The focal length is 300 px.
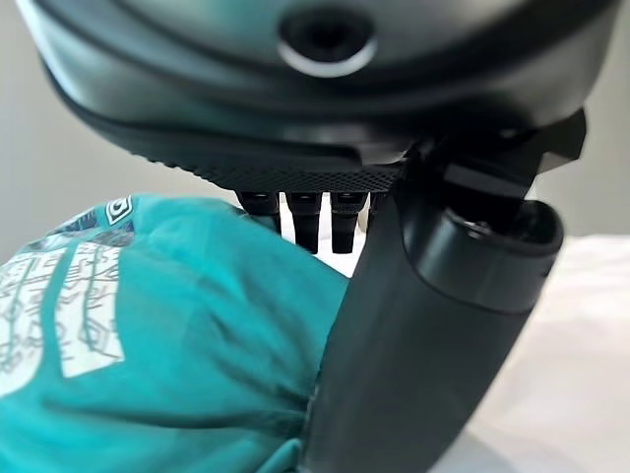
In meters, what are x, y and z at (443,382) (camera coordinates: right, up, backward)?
(0.027, -0.032, -0.071)

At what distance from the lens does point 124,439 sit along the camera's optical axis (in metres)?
0.107

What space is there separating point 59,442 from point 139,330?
45 millimetres

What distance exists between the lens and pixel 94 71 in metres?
0.047

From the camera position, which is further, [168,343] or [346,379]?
[168,343]

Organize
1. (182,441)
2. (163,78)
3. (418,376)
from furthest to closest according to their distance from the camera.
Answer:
(182,441)
(418,376)
(163,78)

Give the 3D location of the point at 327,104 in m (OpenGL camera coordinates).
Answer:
(0.000, 0.025, -0.053)

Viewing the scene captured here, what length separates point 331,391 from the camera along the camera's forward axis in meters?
0.088

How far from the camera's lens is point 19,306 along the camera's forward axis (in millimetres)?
127

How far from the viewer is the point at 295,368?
11.4 centimetres

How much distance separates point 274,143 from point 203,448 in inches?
4.42

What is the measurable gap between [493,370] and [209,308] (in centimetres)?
10.6

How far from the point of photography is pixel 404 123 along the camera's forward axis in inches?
2.21

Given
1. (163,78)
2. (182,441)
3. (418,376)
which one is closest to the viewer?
(163,78)

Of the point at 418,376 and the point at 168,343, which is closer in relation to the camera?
the point at 418,376

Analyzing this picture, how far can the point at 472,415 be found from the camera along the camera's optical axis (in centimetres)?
7.7

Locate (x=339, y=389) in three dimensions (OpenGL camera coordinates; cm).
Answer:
(0.3, -4.0, -8.4)

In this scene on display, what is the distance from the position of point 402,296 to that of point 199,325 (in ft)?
0.312

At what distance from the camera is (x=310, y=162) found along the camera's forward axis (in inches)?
2.73

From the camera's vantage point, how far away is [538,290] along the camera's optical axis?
62 millimetres

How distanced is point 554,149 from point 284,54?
0.055 m

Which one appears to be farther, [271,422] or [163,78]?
[271,422]

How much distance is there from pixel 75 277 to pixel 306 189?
122 mm
